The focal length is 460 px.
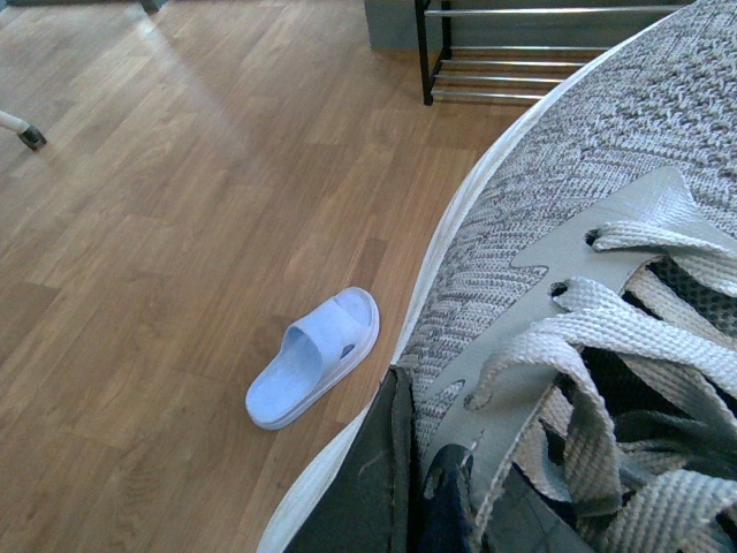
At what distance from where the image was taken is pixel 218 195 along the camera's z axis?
895 millimetres

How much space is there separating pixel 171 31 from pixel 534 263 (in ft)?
5.394

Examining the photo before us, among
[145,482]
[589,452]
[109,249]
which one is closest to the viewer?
[589,452]

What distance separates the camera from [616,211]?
0.092 meters

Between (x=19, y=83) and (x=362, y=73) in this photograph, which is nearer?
(x=362, y=73)

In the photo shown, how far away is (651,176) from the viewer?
96 mm

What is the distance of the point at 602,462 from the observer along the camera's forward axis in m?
0.074

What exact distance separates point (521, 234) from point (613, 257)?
0.021 meters

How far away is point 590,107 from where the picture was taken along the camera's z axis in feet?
0.391

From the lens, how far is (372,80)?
1012mm

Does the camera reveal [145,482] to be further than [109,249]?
No

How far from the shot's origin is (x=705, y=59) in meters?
0.114

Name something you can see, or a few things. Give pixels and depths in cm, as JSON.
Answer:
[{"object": "pale blue slide", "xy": [312, 357], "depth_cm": 62.1}]

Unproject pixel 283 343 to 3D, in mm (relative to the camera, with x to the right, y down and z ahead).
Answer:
(-119, 87, 647)

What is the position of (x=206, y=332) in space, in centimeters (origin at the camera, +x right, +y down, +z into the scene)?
(-25.1, 7.8, 71.2)

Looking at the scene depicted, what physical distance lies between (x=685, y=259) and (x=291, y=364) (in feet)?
1.899

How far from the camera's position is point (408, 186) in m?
0.805

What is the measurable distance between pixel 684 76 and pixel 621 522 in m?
0.105
